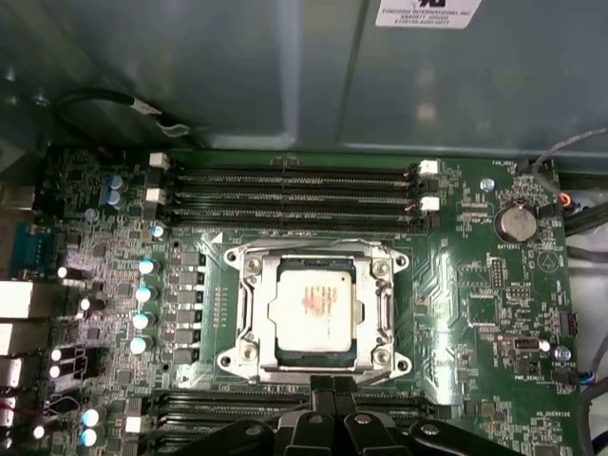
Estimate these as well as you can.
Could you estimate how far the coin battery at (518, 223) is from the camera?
20.9 centimetres

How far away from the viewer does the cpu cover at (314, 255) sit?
20.8 centimetres

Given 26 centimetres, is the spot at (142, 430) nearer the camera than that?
yes

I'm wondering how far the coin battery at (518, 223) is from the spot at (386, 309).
9.0 centimetres

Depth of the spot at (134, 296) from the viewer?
20.5 centimetres

